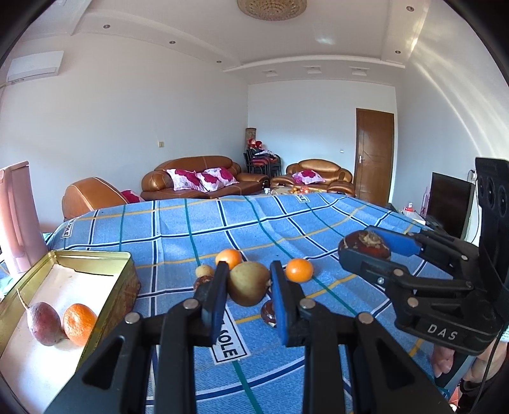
Query: Between the small pale round fruit @ [248, 279] and the dark brown fruit @ [366, 242], which would max() with key set to pixel x return, the dark brown fruit @ [366, 242] or the small pale round fruit @ [248, 279]?
Result: The dark brown fruit
Query: If this were one lens of a stereo pair, which would show the larger disparity between left and right images: the dark brown fruit @ [366, 242] or the orange @ [299, 269]?
Result: The dark brown fruit
Query: Someone directly in front of the camera, looking back at it, wants to face the dark brown fruit @ [366, 242]. Should they turn right or left?
Result: Left
Query: If you moved straight from the lens to each object at the same pace, which trip, to the small pale round fruit @ [248, 279] or the orange @ [299, 269], would be slower?
Result: The orange
